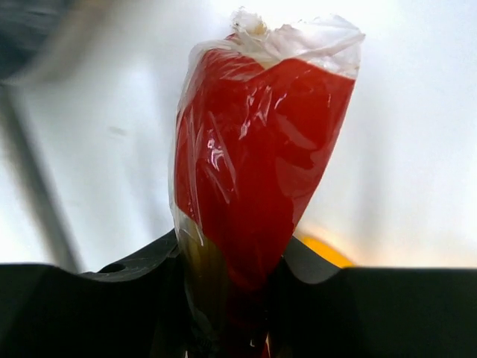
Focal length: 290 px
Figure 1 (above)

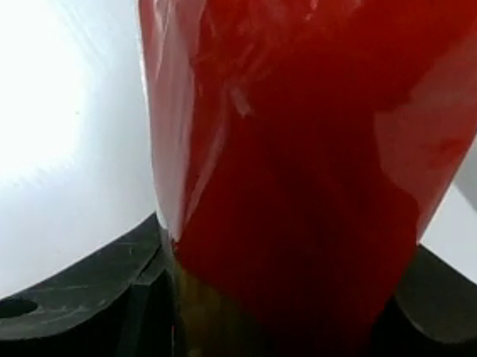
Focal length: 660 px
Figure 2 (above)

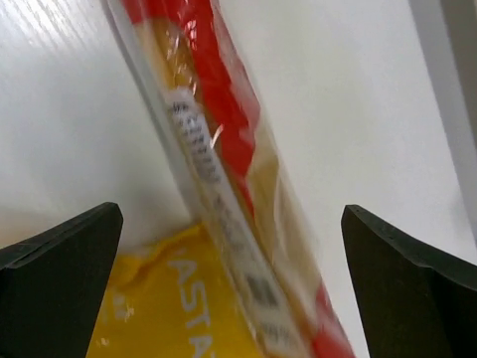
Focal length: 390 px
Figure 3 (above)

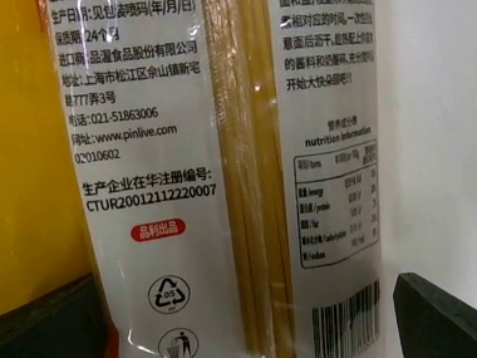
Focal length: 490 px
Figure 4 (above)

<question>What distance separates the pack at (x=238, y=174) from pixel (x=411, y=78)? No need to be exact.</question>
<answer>7 cm</answer>
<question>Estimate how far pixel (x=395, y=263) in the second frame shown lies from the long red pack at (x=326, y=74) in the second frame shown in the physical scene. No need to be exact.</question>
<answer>3 cm</answer>
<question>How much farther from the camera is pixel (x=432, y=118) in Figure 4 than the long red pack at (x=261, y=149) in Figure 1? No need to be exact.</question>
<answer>8 cm</answer>
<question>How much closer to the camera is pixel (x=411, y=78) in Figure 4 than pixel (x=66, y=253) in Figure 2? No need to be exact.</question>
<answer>20 cm</answer>
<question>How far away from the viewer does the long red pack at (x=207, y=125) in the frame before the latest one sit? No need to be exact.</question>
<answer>16 cm</answer>
